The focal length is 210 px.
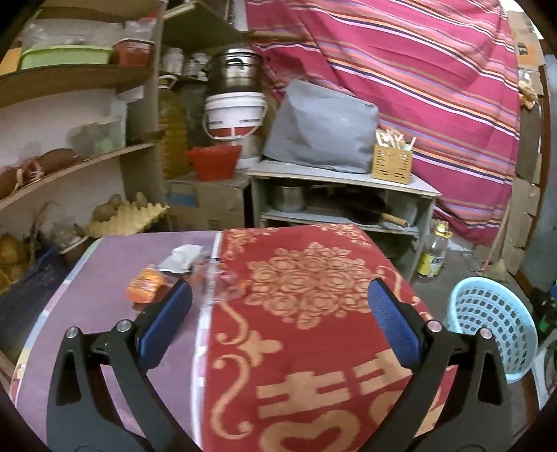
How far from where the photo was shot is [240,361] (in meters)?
0.214

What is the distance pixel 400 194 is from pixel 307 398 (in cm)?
86.7

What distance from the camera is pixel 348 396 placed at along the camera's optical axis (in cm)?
16.6

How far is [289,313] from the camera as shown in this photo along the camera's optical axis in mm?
288

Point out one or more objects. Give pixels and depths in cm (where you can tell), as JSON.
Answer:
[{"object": "orange wrapper", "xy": [144, 286], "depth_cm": 21.6}, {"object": "white crumpled wrapper", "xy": [181, 258], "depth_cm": 35.1}, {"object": "light blue perforated basket", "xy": [494, 320]}, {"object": "striped cloth", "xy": [418, 87], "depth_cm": 78.7}, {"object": "red patterned cloth", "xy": [306, 313], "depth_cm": 28.6}]

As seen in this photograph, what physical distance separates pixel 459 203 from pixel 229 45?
1669 millimetres

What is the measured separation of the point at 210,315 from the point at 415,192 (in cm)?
76.4

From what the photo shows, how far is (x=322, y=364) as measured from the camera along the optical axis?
8.24 inches

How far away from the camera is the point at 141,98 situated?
607mm

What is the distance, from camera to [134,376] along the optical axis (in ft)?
0.129

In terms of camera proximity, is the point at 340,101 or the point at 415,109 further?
the point at 415,109

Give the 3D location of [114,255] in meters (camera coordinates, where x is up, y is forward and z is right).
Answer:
(-0.078, 0.384, -0.377)

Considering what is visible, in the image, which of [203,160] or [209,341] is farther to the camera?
[203,160]

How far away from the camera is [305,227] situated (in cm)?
50.8

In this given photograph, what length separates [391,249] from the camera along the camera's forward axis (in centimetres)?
101.6

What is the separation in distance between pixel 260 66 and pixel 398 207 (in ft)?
3.005

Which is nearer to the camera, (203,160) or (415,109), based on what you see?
(203,160)

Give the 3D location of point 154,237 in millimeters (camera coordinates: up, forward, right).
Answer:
(-38, 453, -297)
